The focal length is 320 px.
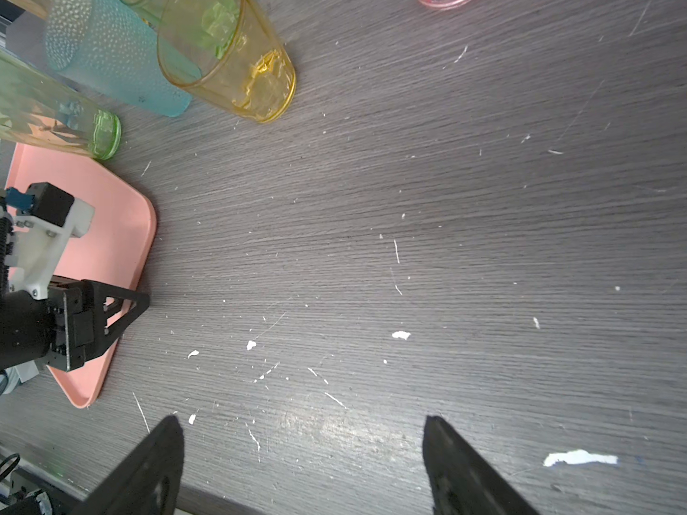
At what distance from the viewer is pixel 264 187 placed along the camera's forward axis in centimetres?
28.6

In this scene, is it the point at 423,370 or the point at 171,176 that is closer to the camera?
the point at 423,370

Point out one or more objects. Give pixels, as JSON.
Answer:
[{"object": "tall green glass", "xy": [30, 107]}]

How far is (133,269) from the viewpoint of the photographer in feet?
1.14

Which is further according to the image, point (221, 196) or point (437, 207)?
point (221, 196)

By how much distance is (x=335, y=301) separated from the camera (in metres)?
0.26

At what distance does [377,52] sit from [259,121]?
4.53 inches

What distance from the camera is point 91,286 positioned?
0.870 ft

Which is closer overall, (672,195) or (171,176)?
(672,195)

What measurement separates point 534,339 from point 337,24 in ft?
0.88

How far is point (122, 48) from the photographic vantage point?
24.6cm

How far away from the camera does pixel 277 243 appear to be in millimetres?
278

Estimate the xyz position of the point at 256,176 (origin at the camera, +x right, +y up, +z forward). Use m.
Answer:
(-0.084, 0.071, 0.290)

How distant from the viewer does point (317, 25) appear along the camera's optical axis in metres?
0.27

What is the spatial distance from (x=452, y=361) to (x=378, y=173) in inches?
5.33

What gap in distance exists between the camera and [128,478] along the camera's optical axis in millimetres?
63

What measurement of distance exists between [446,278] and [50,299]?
33.2 centimetres

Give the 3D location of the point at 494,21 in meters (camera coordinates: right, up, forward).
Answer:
(0.100, 0.148, 0.222)
